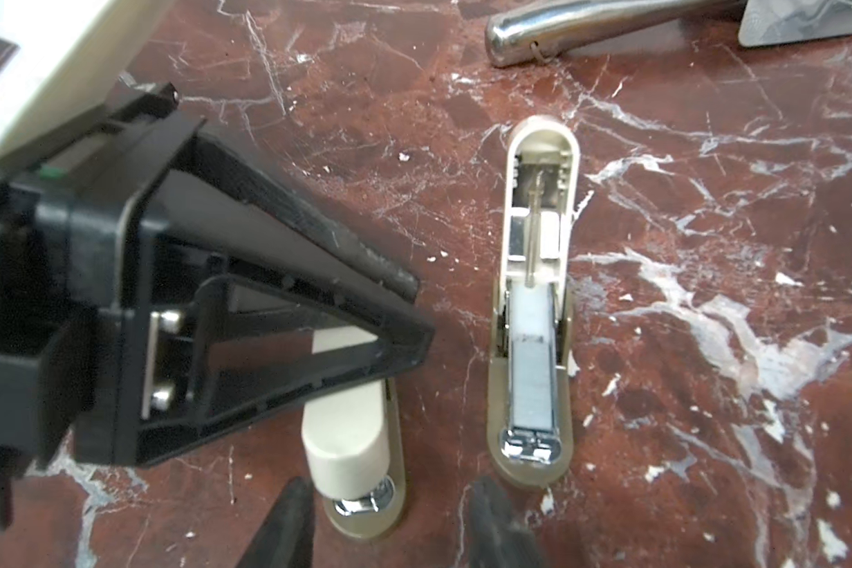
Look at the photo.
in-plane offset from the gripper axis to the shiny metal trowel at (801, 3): 24 cm to the right and 8 cm up
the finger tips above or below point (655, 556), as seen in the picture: above
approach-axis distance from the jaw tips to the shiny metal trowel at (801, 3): 22 cm
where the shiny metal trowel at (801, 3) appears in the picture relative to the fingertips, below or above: above
